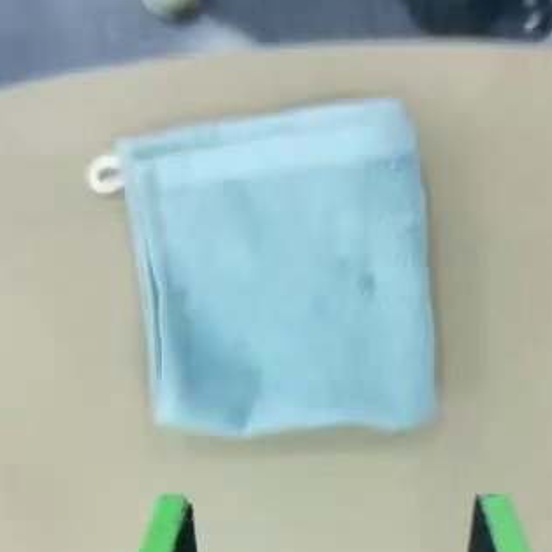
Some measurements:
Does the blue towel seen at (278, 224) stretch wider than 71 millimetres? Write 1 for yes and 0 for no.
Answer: 1
